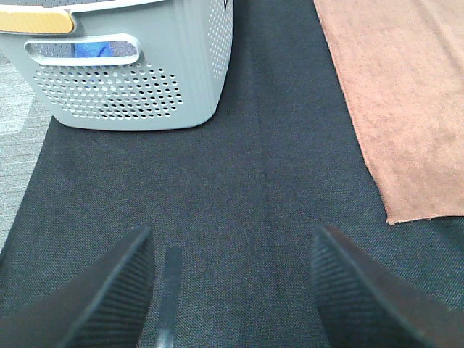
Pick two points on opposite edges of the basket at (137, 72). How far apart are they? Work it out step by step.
True size ≈ 25.0 cm
Edges: (14, 65), (228, 65)
Size in pixels = 228 − 14 = 214 px
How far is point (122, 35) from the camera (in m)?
0.340
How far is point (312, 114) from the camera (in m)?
0.458
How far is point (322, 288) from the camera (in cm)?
10.8
